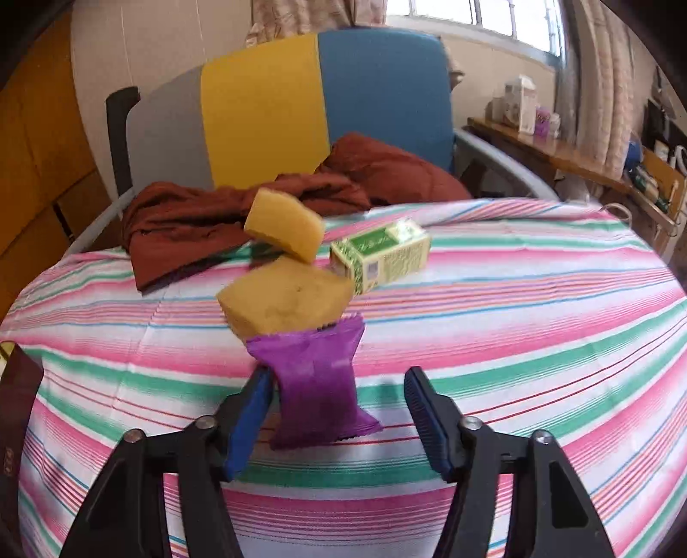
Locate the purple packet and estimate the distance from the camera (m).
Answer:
[316, 382], 0.108 m

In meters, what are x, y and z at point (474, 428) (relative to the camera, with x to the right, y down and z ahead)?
(0.044, 0.041, 0.069)

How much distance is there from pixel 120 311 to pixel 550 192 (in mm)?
663

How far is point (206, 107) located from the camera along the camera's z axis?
580mm

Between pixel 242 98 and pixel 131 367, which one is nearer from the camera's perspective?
pixel 131 367

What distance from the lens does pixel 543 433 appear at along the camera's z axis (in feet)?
0.196

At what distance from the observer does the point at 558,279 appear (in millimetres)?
178

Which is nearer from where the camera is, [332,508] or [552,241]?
[332,508]

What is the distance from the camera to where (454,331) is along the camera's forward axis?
0.161 m

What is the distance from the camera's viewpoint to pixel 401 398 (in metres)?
0.135

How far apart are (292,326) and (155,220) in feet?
0.686

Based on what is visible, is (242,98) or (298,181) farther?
(242,98)

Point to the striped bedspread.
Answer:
(494,301)

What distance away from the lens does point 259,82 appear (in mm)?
546

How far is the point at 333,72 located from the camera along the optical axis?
1.750 feet

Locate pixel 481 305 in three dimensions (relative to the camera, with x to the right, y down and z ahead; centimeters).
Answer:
(10.5, 0.4, 17.2)

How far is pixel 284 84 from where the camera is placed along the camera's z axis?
55.2cm

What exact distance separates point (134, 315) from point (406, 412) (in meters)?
0.240

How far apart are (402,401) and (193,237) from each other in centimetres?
23.7
